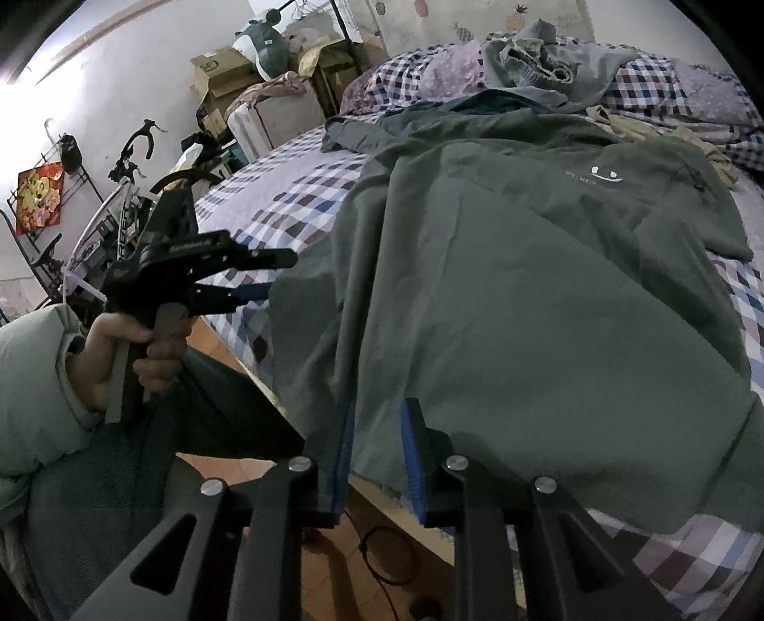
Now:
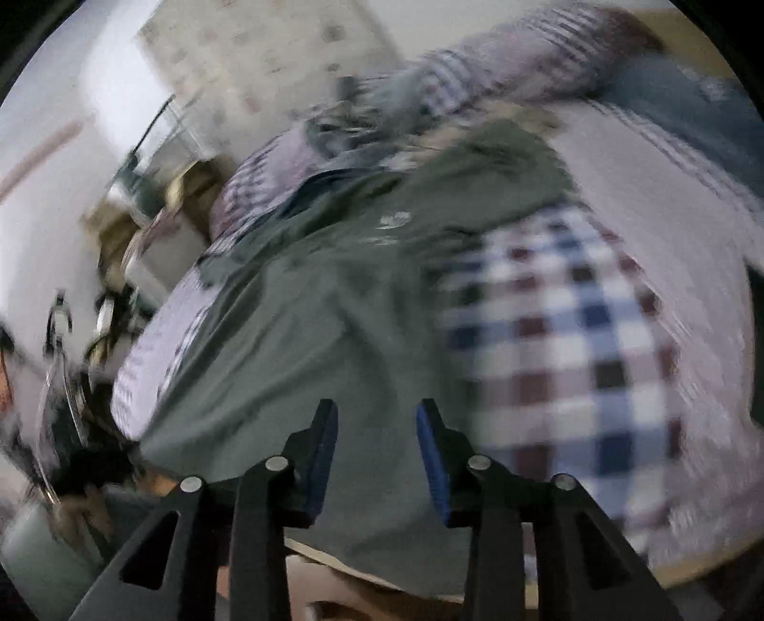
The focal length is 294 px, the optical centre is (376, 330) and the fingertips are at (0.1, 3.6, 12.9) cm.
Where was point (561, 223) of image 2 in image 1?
[745, 278]
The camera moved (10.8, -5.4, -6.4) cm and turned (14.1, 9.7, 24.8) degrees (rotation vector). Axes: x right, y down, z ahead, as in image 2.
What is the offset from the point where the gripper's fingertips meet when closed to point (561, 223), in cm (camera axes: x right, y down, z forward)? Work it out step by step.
Match in image 1: (745, 278)
Lens distortion: too large to triangulate
Depth ≈ 23.9 cm
Right of the camera ≈ 18.6 cm
Down from the camera ≈ -10.9 cm
Offset = (right, down, depth) - fingertips = (18.6, -10.9, 23.9) - (0.1, 3.6, 12.9) = (18.5, -14.5, 11.0) cm
Between the fingers? no
